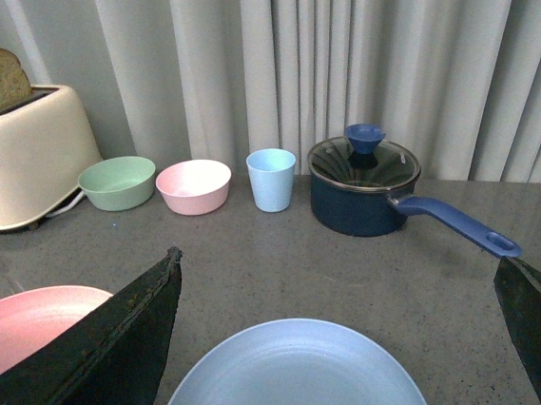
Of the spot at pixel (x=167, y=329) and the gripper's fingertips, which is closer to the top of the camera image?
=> The gripper's fingertips are nearer the top of the camera image than the spot at pixel (x=167, y=329).
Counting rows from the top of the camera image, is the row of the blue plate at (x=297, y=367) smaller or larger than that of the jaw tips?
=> The row number is larger for the blue plate at (x=297, y=367).
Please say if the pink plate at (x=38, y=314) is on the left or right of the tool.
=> Easy: left.
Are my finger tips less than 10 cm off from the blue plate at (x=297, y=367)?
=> no
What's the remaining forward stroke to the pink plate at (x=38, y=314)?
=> Approximately 7.7 in.
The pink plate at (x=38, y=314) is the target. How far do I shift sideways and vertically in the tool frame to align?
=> Go 11.5 in left and 9.9 in down.
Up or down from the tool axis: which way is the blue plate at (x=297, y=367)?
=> The gripper should go down.
